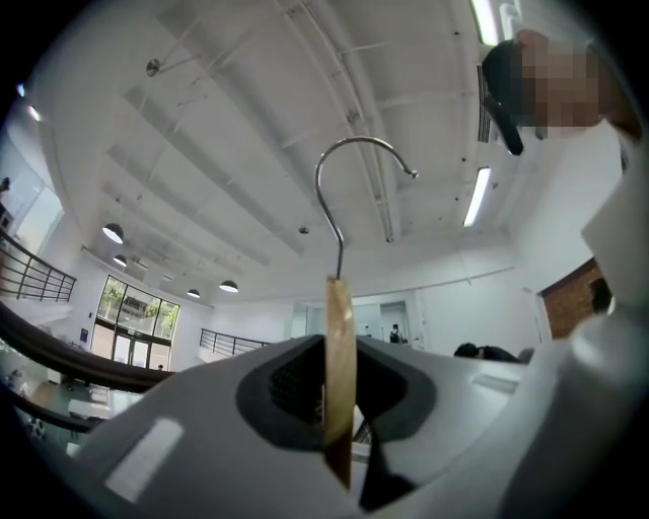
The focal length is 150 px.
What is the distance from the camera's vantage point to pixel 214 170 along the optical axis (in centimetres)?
226.0

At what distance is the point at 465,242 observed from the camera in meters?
2.87

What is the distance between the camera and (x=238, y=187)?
8.675 ft

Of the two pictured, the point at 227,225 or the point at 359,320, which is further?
the point at 359,320

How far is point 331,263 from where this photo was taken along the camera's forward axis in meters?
4.14

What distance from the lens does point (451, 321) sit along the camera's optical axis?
99.29 inches

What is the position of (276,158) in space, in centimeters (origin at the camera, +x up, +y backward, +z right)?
(152.6, -202.8, -81.7)

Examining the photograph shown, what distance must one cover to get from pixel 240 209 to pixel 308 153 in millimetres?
1972

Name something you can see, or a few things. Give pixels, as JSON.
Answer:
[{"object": "metal hook", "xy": [318, 180]}]

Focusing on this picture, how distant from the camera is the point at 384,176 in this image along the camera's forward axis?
2.19 m

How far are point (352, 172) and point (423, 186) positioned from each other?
1.35m

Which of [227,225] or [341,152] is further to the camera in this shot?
[227,225]

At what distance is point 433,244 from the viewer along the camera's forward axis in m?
3.21

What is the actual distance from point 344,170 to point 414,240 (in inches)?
93.44

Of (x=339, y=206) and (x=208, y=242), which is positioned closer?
(x=339, y=206)

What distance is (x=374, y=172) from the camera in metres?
2.27

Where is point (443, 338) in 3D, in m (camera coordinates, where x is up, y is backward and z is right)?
(-1.631, -2.479, 2.315)

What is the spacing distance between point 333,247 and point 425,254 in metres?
2.38
